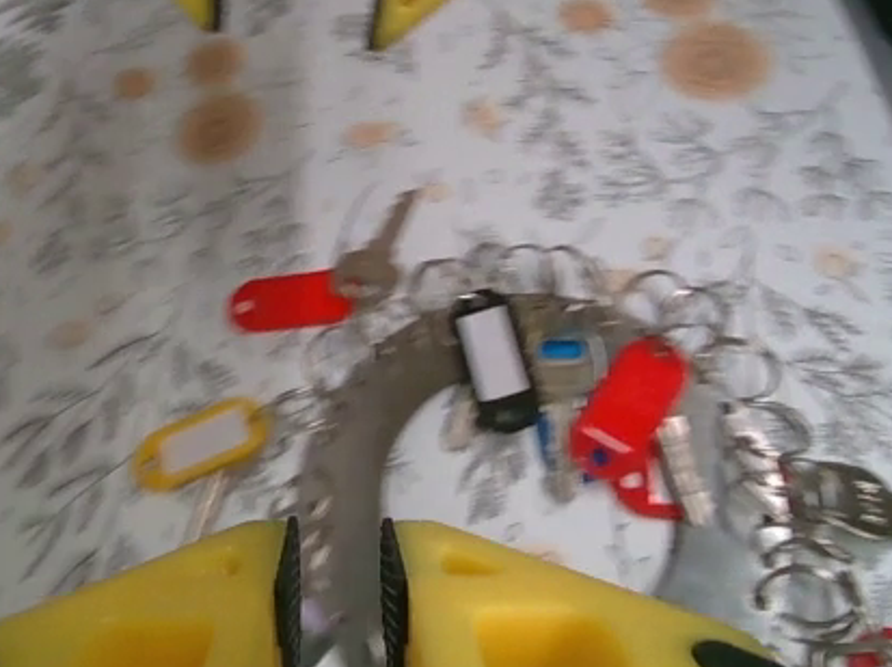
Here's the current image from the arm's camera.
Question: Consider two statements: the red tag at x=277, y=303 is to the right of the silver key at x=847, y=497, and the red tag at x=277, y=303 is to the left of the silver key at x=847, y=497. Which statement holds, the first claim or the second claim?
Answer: The second claim.

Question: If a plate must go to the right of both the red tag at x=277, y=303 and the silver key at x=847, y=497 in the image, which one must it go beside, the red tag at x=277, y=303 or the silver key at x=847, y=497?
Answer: The silver key.

